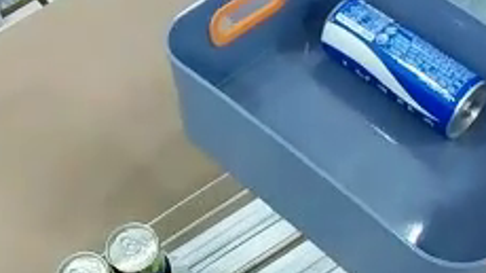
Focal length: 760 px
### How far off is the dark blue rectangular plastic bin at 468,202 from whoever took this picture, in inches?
22.1in.

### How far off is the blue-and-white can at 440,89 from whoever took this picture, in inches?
21.6in.

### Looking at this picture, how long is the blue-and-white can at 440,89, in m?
0.141m.

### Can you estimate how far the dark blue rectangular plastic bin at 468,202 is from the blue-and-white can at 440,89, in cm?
8.8cm.

